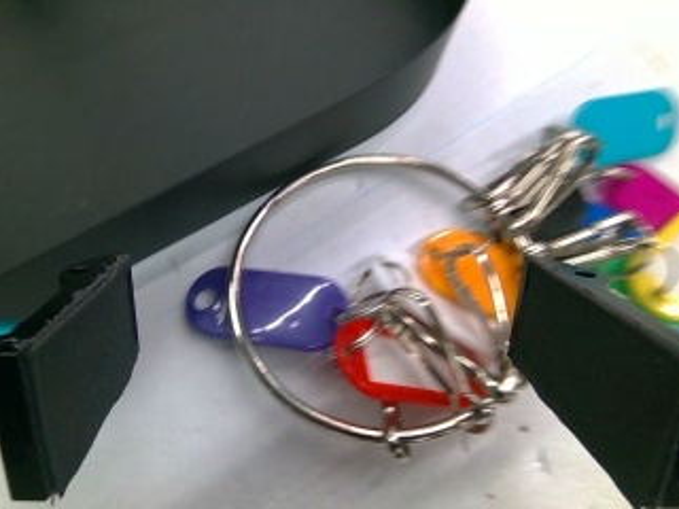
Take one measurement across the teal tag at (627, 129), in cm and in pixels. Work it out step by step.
Real size ≈ 2.1 cm
Edges: (621, 95), (633, 159)
Size in pixels = √((633 − 621)² + (159 − 95)²) = 65 px
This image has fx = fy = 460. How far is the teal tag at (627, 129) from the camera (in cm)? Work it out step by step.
Distance = focal length × real size / size in pixels = 460 × 2.1 / 65 = 14.9 cm
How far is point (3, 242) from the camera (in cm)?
14.4
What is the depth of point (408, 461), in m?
0.123
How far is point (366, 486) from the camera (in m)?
0.120
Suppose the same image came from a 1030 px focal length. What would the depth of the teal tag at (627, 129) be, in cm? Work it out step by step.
Distance = focal length × real size / size in pixels = 1030 × 2.1 / 65 = 33.3 cm
